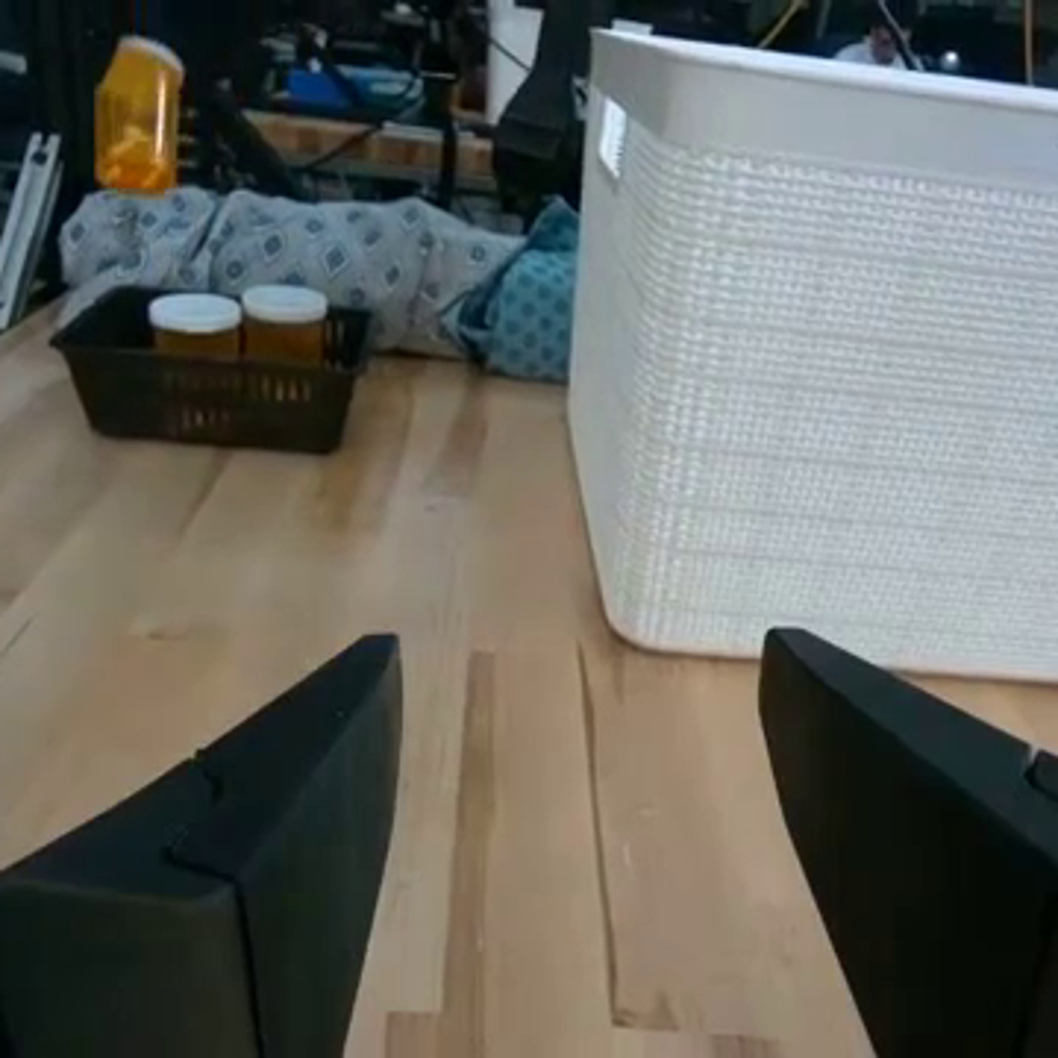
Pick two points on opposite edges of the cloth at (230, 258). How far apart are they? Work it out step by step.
Actual size: about 26.6 cm
Edges: (59, 242), (480, 282)
Size in pixels = sqrt((480 - 59)^2 + (282 - 242)^2) = 423 px
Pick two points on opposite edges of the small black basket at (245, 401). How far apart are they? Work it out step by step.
Actual size: about 14.2 cm
Edges: (67, 357), (354, 382)
Size in pixels = sqrt((354 - 67)^2 + (382 - 357)^2) = 288 px
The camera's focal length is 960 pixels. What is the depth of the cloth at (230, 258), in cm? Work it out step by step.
Distance = focal length * actual size / size in pixels = 960 * 26.6 / 423 = 60.4 cm
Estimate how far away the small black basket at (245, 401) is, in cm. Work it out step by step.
Distance = focal length * actual size / size in pixels = 960 * 14.2 / 288 = 47.3 cm
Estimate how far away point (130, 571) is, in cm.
39.9
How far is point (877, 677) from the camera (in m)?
0.092
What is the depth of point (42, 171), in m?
0.658
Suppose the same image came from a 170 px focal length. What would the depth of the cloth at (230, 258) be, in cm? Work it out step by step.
Distance = focal length * actual size / size in pixels = 170 * 26.6 / 423 = 10.7 cm
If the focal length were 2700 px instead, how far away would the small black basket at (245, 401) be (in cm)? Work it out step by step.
Distance = focal length * actual size / size in pixels = 2700 * 14.2 / 288 = 133.1 cm
